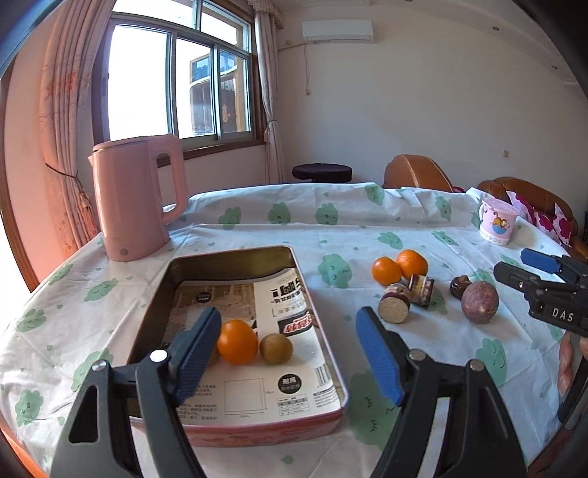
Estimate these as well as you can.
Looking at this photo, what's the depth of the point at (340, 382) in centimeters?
11.5cm
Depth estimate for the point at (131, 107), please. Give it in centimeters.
84.6cm
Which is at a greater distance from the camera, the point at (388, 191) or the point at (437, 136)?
the point at (437, 136)
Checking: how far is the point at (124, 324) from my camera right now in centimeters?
20.3cm
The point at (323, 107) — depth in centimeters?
210.7cm
